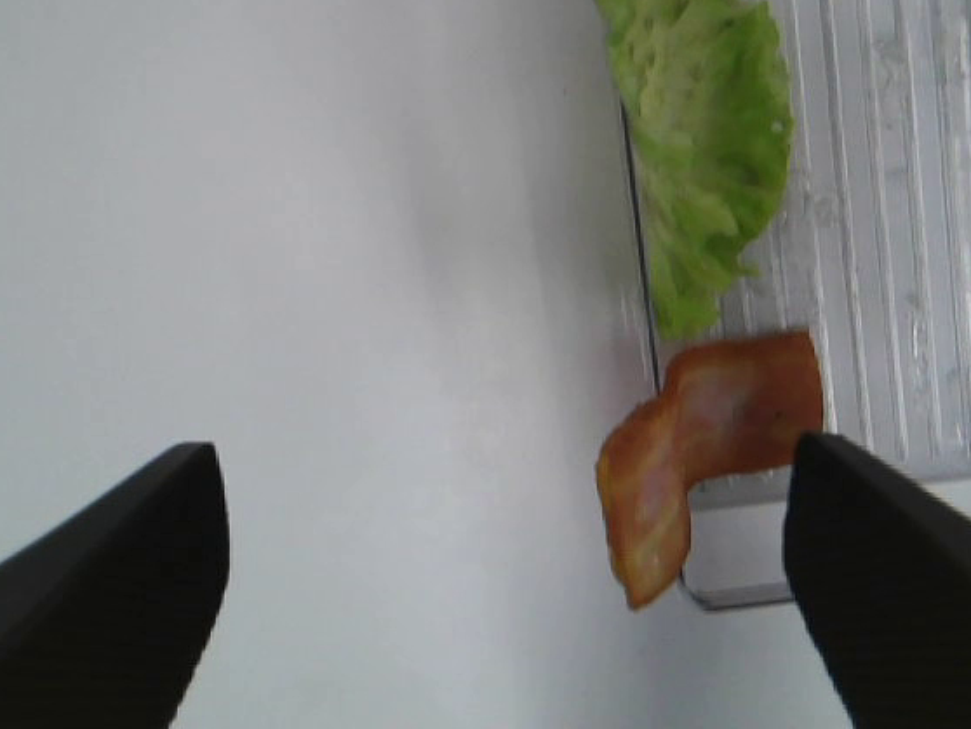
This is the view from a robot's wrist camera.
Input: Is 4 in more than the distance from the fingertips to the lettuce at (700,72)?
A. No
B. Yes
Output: A
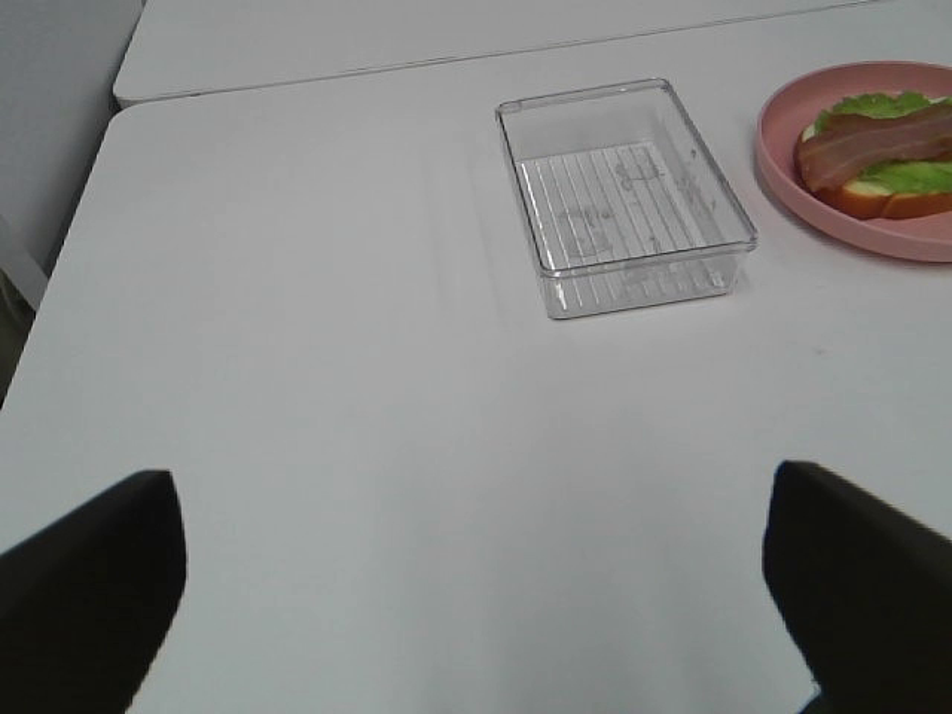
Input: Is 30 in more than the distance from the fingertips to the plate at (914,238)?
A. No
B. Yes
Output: B
